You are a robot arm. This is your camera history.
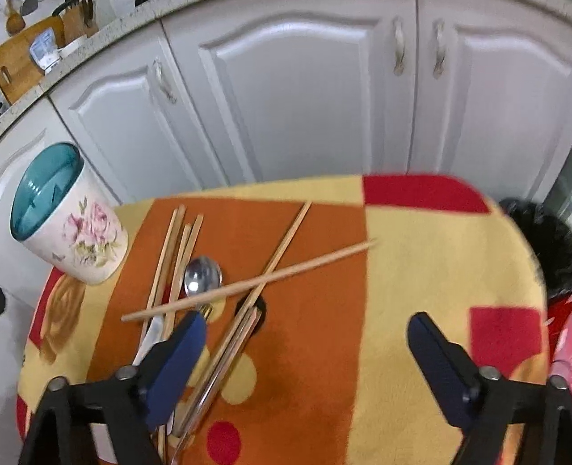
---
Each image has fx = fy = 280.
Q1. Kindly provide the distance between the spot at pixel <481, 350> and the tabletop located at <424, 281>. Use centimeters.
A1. 7.3 cm

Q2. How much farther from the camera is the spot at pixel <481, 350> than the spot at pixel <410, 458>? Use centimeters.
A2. 3.0 cm

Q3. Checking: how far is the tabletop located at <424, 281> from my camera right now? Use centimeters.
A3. 19.7 cm

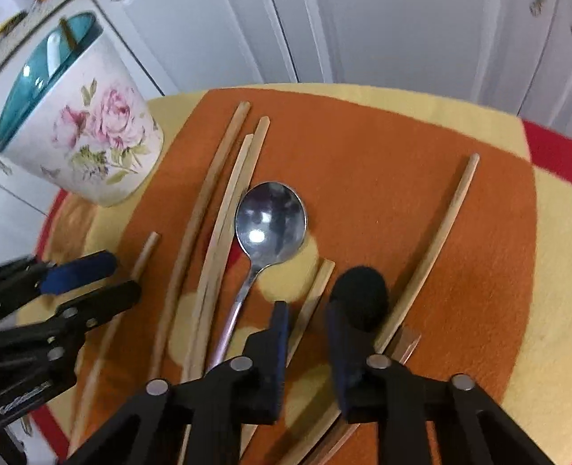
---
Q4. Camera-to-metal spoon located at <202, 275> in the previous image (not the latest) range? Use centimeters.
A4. 22.6 cm

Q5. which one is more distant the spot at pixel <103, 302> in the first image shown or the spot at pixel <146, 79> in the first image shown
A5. the spot at pixel <146, 79> in the first image shown

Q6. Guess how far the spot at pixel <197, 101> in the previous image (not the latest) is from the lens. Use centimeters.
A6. 51.8 cm

